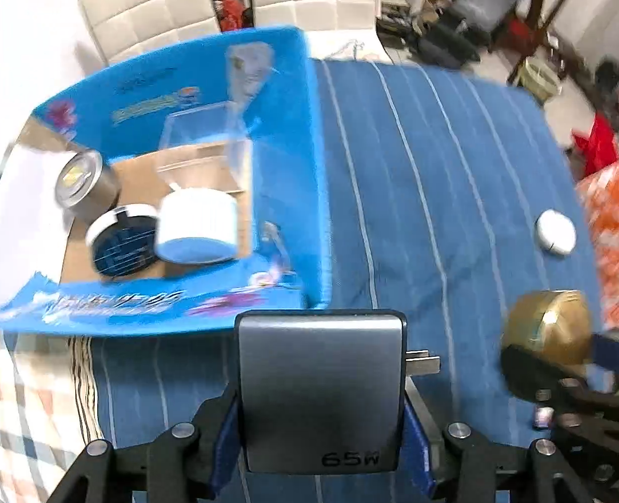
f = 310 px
Check whether the distance from the camera to point [507, 139] is below 200 mm.
(A) Yes
(B) No
=> B
100 mm — is point [397, 196] closer than that to the camera?
(A) No
(B) Yes
=> A
I'm checking: point [314, 397] further than 53 mm from the camera?
(A) No
(B) Yes
=> B
I want to know how far point [397, 196] is from point [316, 338].
(A) 123 mm
(B) 438 mm
(C) 232 mm
(D) 65 mm
=> C
How far is point [176, 155] from where the picture was taken?
(A) 142 mm
(B) 74 mm
(C) 38 mm
(D) 273 mm
=> D
What's farther from the viewpoint: point [316, 338] or point [181, 361]?
(A) point [316, 338]
(B) point [181, 361]
=> B
how far away is point [71, 256] from the camera in this shot
(A) 128 mm
(B) 60 mm
(C) 583 mm
(D) 273 mm
=> D
